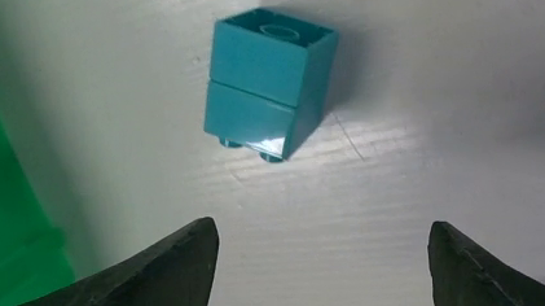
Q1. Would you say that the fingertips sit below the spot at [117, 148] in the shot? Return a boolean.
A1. True

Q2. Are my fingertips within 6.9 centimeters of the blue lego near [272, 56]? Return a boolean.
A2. True

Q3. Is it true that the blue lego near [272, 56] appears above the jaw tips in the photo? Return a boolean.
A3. True

